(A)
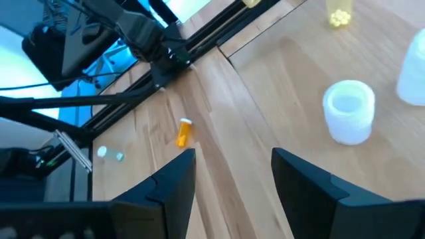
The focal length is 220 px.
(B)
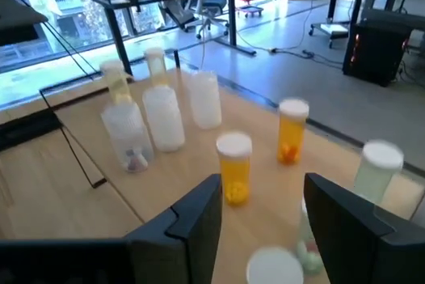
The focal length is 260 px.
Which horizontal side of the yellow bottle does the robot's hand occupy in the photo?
left
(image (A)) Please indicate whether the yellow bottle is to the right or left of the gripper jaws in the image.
right
